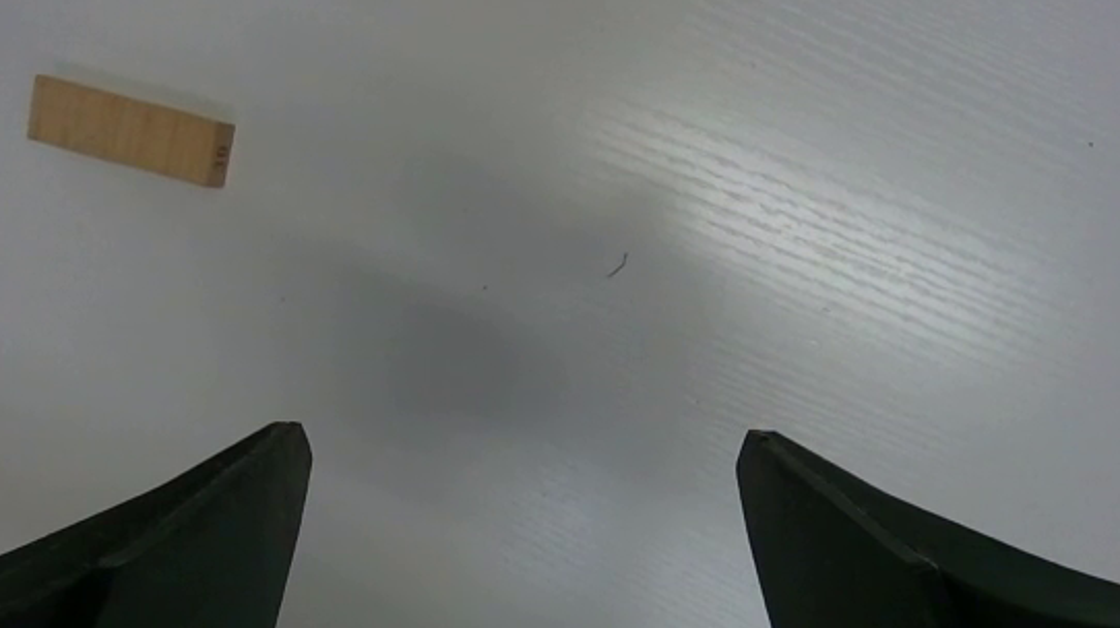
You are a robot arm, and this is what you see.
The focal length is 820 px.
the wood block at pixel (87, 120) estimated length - 0.077m.
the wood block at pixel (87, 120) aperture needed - 0.024m.
